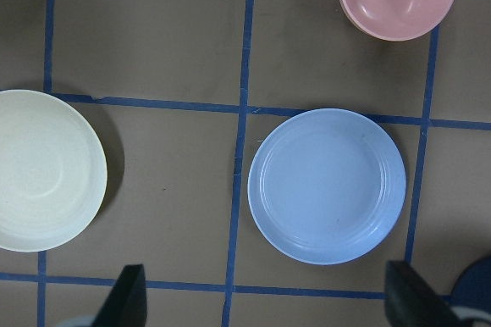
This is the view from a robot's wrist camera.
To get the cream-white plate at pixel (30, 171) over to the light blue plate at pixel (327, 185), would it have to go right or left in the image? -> right
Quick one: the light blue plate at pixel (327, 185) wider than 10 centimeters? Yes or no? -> yes
